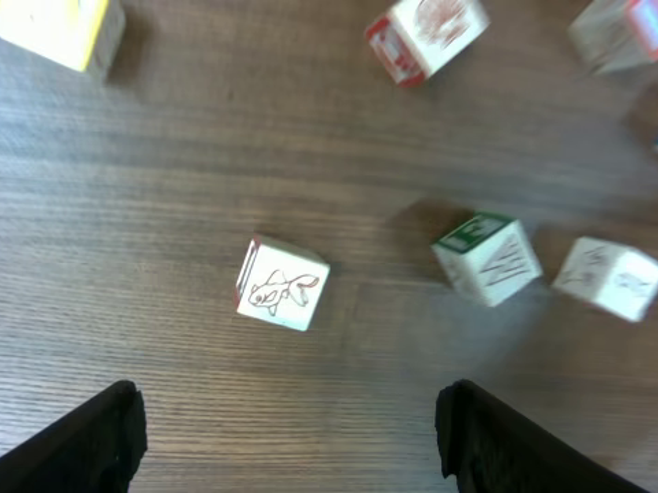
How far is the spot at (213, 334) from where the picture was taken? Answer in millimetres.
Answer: 205 millimetres
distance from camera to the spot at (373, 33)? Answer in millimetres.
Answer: 189 millimetres
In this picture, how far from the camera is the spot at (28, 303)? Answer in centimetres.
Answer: 18.2 centimetres
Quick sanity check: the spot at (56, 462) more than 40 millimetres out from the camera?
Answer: yes
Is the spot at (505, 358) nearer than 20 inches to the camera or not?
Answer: yes
